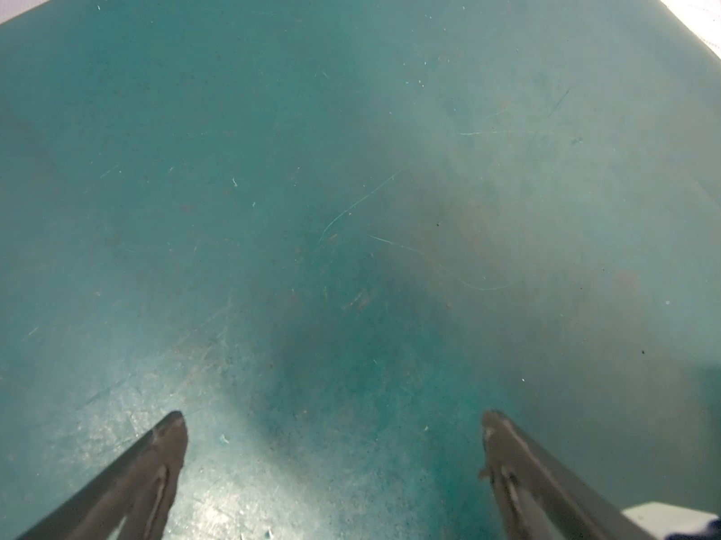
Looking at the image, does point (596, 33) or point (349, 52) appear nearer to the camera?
point (349, 52)

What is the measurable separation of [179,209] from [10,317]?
0.311ft

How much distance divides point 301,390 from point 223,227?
3.95 inches

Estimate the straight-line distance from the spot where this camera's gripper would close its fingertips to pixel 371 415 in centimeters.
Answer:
8.9

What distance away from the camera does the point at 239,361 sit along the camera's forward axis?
0.16 m

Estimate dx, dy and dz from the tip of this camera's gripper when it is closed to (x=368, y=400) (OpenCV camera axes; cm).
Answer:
(1.3, 2.2, 8.4)

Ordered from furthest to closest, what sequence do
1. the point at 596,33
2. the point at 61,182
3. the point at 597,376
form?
the point at 596,33 → the point at 597,376 → the point at 61,182

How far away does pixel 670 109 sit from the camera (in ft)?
1.01

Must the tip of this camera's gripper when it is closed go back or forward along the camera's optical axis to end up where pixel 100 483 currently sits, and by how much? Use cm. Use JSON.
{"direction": "back", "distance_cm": 3.3}

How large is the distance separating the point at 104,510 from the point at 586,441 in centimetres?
25.5

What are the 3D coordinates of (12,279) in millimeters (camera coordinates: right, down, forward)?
(-180, 5, 141)

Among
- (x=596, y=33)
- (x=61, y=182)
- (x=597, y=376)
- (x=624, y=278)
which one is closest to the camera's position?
(x=61, y=182)

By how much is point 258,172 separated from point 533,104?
23.4cm

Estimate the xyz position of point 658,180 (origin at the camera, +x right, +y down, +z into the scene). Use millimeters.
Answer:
(254, -73, 282)

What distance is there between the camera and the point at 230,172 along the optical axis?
18.3cm

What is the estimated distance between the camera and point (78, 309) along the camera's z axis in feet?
0.48

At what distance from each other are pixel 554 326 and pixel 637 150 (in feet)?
0.60

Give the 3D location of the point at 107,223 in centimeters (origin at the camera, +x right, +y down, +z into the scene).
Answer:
(-14.4, -2.4, 15.8)

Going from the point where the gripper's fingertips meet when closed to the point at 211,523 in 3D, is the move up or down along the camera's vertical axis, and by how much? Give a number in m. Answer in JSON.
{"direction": "down", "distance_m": 0.069}

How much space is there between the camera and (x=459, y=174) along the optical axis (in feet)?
0.75

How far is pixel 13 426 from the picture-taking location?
131mm

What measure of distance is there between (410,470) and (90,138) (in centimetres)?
26.0

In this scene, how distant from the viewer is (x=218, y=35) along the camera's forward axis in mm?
201

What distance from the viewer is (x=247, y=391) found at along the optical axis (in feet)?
0.53

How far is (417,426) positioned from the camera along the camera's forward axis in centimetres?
18.3

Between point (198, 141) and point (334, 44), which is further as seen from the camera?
point (334, 44)

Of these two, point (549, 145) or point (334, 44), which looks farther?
point (549, 145)
